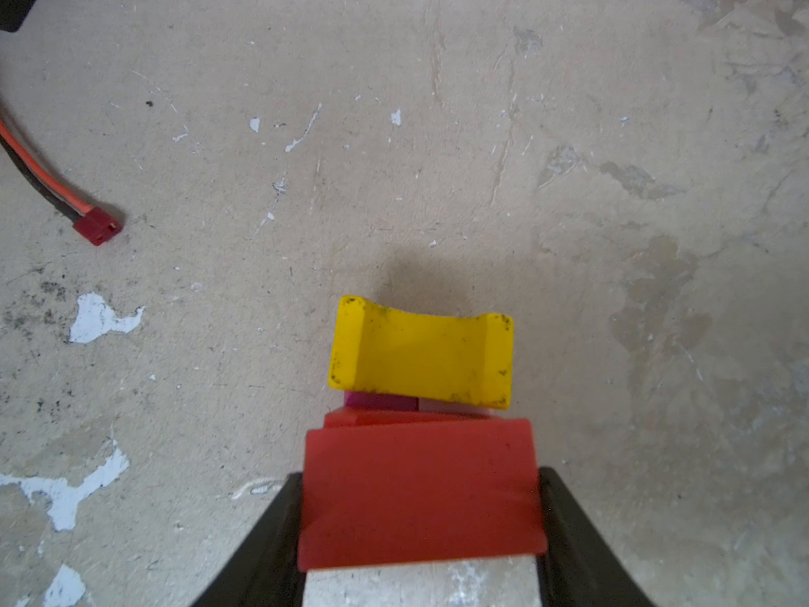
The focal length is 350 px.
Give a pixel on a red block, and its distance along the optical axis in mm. (420, 498), 79 millimeters
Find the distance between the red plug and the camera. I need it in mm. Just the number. 153
